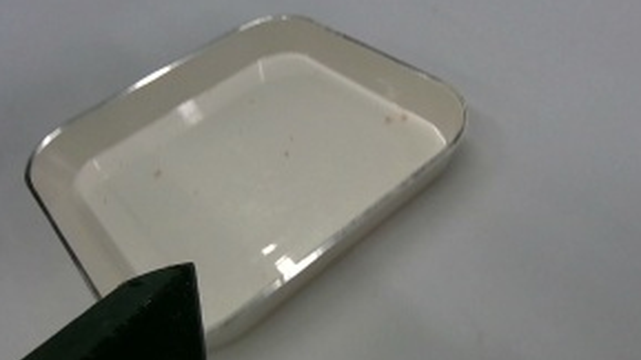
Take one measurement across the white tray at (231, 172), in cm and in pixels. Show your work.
True size ≈ 15.2 cm
Edge pixels: (84, 272), (406, 67)
Size in the image = sqrt((406 - 84)^2 + (272 - 67)^2) = 382 px
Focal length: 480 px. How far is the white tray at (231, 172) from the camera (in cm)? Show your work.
Distance from the camera = focal length * true size / size in the image = 480 * 15.2 / 382 = 19.1 cm
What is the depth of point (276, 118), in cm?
22.4
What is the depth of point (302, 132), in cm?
21.5
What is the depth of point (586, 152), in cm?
18.8
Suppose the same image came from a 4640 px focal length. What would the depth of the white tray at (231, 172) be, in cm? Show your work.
Distance from the camera = focal length * true size / size in the image = 4640 * 15.2 / 382 = 184.6 cm
